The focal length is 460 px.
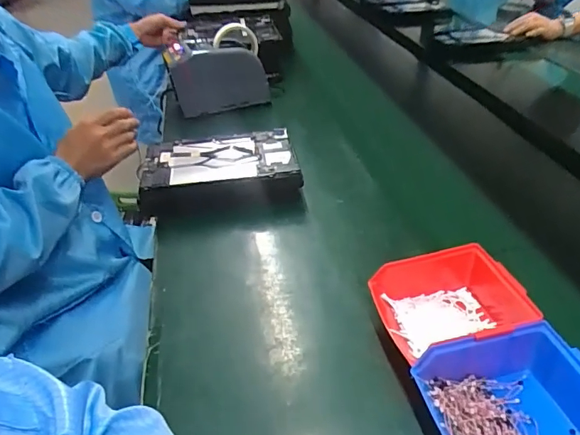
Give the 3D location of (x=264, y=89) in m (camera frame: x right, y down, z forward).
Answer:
(-0.057, -0.284, 1.021)

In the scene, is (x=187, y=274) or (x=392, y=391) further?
(x=187, y=274)

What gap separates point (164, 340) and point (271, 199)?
28.0 cm

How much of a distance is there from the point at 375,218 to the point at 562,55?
1.25 metres

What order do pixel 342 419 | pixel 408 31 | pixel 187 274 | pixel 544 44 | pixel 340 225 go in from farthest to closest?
1. pixel 408 31
2. pixel 544 44
3. pixel 340 225
4. pixel 187 274
5. pixel 342 419

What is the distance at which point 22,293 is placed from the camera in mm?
673

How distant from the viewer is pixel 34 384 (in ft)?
1.12

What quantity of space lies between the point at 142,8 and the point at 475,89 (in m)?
1.18

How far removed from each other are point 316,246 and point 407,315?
189 millimetres

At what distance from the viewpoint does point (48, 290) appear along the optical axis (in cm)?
70.8

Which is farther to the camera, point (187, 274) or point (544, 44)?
point (544, 44)

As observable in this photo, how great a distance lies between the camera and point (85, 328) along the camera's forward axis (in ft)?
2.41

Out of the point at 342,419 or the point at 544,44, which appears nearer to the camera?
the point at 342,419

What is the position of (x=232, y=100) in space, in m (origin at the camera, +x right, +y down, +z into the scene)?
(-0.130, -0.263, 1.039)

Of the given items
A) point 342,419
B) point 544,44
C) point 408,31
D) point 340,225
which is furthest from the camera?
point 408,31

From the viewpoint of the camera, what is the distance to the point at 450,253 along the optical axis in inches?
20.44

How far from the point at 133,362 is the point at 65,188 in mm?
285

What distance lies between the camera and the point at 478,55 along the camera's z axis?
138.5cm

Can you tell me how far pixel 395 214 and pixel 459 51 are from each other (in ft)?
3.11

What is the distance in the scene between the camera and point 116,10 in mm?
1711

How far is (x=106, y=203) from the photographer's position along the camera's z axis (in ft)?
2.77

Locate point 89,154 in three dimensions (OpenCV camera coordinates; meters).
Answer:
(-0.299, -0.094, 0.690)

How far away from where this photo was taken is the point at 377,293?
52.2 centimetres
